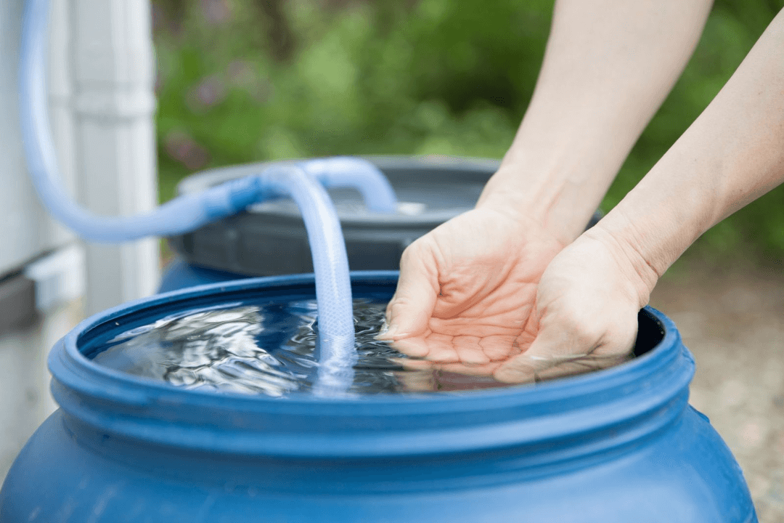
Input: So how far is the point at column 275, row 303 from the barrel rim at pixel column 364, row 416? Measure in inches. Round it. Answer in JSON.
Output: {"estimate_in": 15}
Input: What's the camera depth reading for the point at column 375, row 446? Measure in inches. Round it. Answer in JSON.
Output: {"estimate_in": 29}
Input: Say which is nearer to the lens: the point at column 697, row 139 or the barrel rim at pixel column 364, row 416. Answer in JSON.
Output: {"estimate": "barrel rim at pixel column 364, row 416"}
Input: The point at column 576, row 434 — depth? Measure in inches. Round it. Answer in JSON.
Output: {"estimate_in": 30}
Input: Estimate the distance that separates the point at column 375, row 446 and the point at column 576, row 434. Measure in inches. Round it. Answer in JSON.
Output: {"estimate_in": 5}
Input: How far away from the viewer does the point at column 275, row 303 sit? Measure in inches. Round it. Answer in JSON.
Output: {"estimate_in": 43}
